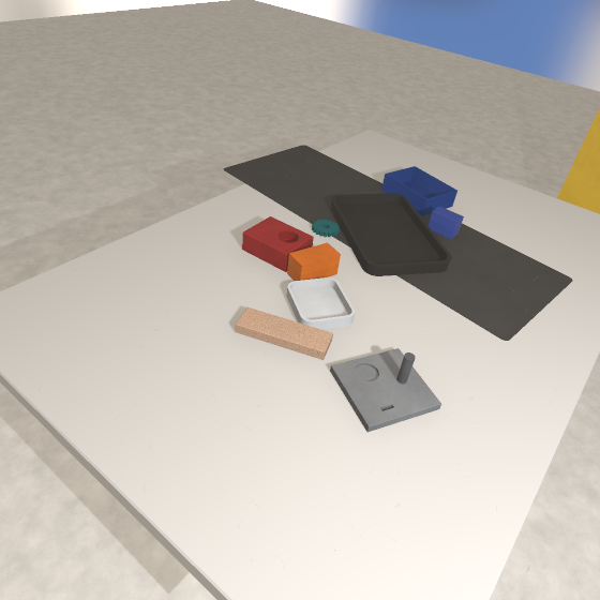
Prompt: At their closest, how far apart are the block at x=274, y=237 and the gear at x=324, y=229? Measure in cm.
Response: 5.6 cm

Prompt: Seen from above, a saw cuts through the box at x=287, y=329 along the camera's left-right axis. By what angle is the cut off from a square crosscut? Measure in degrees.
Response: 76 degrees

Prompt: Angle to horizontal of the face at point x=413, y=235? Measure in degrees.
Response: 0 degrees

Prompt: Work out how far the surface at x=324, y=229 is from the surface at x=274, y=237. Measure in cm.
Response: 12.3 cm

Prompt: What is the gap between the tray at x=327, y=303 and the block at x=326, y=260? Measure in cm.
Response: 0.7 cm

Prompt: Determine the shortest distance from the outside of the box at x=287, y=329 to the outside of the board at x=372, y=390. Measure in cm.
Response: 1.9 cm

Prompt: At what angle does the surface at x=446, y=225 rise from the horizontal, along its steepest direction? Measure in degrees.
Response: 90 degrees

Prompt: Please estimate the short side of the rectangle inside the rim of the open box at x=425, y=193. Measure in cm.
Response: 8.6 cm

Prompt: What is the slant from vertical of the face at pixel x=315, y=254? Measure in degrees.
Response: 90 degrees

